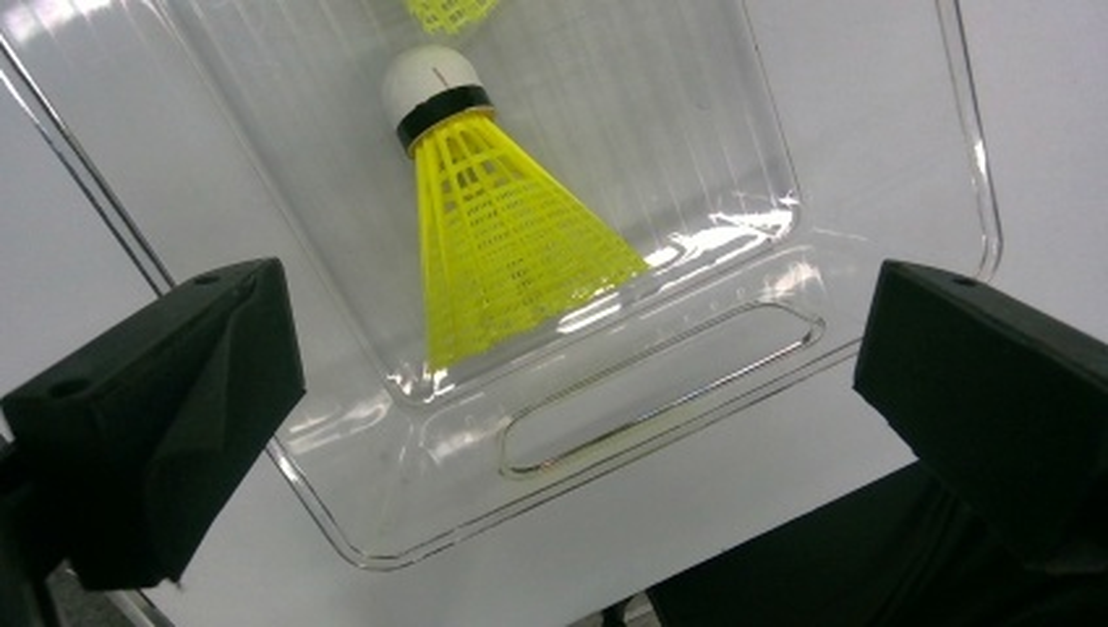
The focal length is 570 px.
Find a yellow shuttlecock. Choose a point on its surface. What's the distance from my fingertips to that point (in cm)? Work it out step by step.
Where the fingertips would meet: pixel (579, 289), depth ≈ 10.8 cm
Yellow shuttlecock: pixel (521, 254), depth ≈ 14.5 cm
Forward = object depth - fingertip depth = 14.5 - 10.8 = 3.7 cm
Right of the fingertips ≈ -1.3 cm
Down from the fingertips ≈ -1.1 cm
Total distance = √(forward² + right² + down²) = √(3.7² + (-1.3)² + (-1.1)²) = 4.1 cm
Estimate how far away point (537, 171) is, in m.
0.148
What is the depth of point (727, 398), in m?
0.212
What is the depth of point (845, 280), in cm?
20.5
